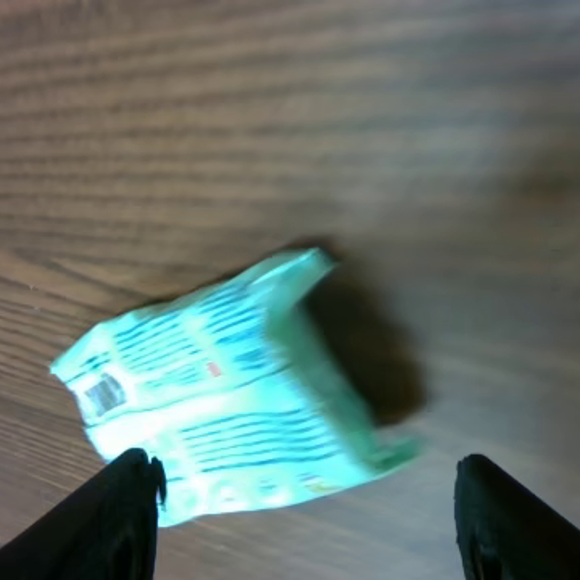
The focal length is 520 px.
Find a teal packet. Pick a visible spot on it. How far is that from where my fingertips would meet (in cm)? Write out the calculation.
Where the fingertips would meet: at (318, 479), depth ≈ 9.5 cm
Teal packet: at (207, 384), depth ≈ 15.6 cm
Ahead = object depth - fingertip depth = 15.6 - 9.5 = 6.1 cm
Right of the fingertips ≈ -3.3 cm
Down from the fingertips ≈ -0.6 cm
Straight-line distance = √(ahead² + right² + down²) = √(6.1² + (-3.3)² + (-0.6)²) = 7.0 cm
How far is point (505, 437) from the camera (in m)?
0.157
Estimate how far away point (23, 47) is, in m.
0.169
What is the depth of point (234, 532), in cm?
21.0
